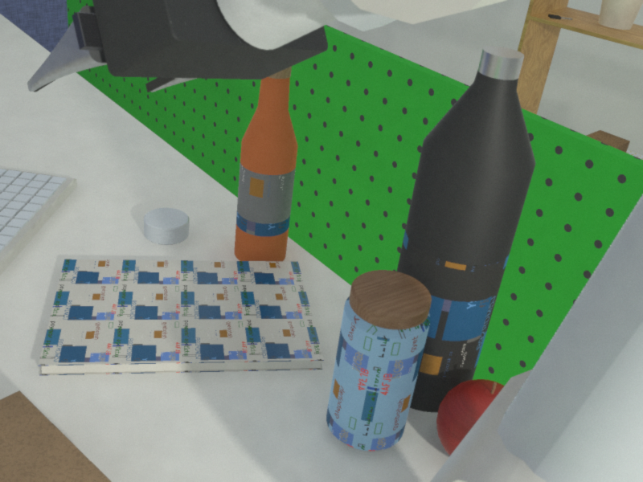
What is the depth value of the cylinder located at (x=166, y=226)? No need to be exact. Tell me briefly.
Somewhere near 82 centimetres.

Tell me the distance from the viewpoint to the jar located at (x=378, y=359). No need to be exact. Answer in a sentence.
The depth is 54 centimetres.

What's the distance from my viewpoint to the bottle located at (x=267, y=175)? No need to be exact. Tell me briefly.
75 centimetres, roughly.

